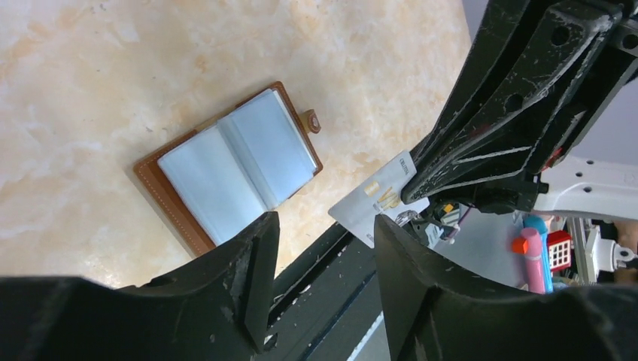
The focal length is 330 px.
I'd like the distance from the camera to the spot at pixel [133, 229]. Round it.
Around 24 cm.

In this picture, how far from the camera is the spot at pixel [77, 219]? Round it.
Around 22 cm.

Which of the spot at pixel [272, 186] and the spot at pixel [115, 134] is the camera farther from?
The spot at pixel [272, 186].

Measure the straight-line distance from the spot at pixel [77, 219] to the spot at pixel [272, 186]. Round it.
Around 15 cm.

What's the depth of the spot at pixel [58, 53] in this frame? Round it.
Around 21 cm.

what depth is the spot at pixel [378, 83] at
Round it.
Around 43 cm.

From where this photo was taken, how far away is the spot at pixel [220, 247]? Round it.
Around 10 cm.

